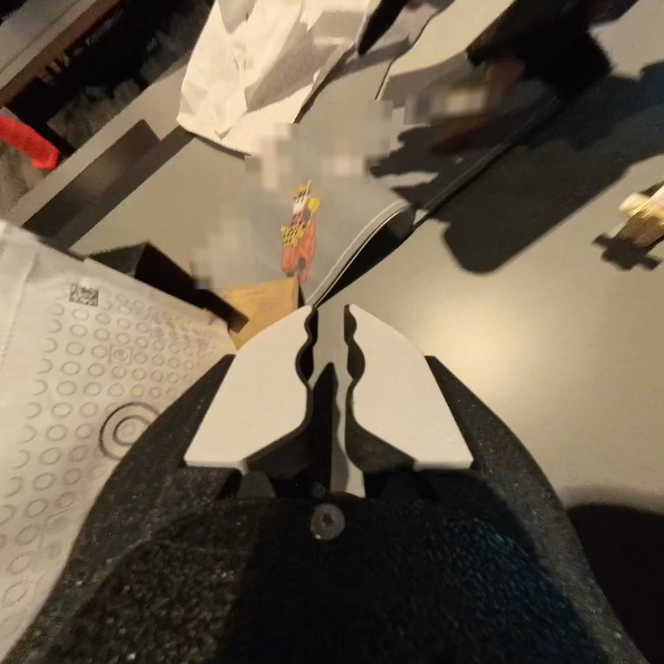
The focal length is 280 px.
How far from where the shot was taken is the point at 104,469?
117 millimetres

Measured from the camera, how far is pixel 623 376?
147 mm

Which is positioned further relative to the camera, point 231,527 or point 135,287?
point 135,287

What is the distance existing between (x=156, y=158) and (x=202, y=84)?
10.3cm

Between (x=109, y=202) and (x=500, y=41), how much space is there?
16.81 inches

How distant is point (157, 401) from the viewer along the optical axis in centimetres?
14.3

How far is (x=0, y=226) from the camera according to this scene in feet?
0.38

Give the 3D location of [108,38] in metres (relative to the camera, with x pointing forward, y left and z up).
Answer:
(1.353, 1.084, 1.425)

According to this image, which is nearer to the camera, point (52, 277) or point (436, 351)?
point (52, 277)

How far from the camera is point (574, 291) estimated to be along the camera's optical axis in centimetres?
16.6

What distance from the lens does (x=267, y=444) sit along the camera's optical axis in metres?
0.07

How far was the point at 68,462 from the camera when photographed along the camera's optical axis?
10.6cm

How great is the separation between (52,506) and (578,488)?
0.23 metres

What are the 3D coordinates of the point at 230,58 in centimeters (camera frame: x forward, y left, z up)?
(30.1, 10.9, 29.5)

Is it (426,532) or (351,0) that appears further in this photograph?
(351,0)

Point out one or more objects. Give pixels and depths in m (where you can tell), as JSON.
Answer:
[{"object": "open instruction booklet", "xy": [251, 222]}, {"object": "small tan lego build", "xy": [643, 219], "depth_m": 0.143}]

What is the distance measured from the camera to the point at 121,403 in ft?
0.42

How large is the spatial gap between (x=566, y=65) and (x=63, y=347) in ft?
0.89
